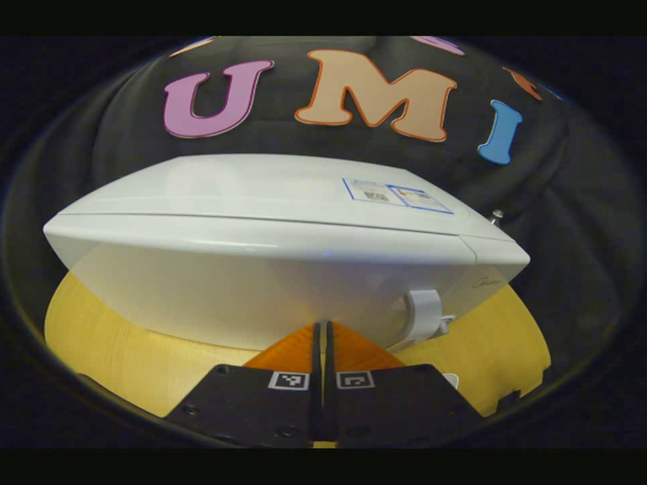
Query: the camera and the spot at column 427, row 324 less than 20 centimetres apart?
[1] No [2] Yes
Result: [2]
Query: quick check: the spot at column 149, row 269 or the spot at column 370, row 149 closer to cam?
[1] the spot at column 370, row 149 [2] the spot at column 149, row 269
Result: [2]
Query: How far away does the spot at column 163, row 218 sit from the point where this was shot?
[1] 9.1 centimetres [2] 13.3 centimetres
Result: [1]
Query: If you measured from the camera, would the spot at column 292, row 252 or the spot at column 470, row 172 be closer?
[1] the spot at column 470, row 172 [2] the spot at column 292, row 252
Result: [2]
Query: Under 78 centimetres from the camera, the spot at column 495, row 170?
[1] No [2] Yes
Result: [2]
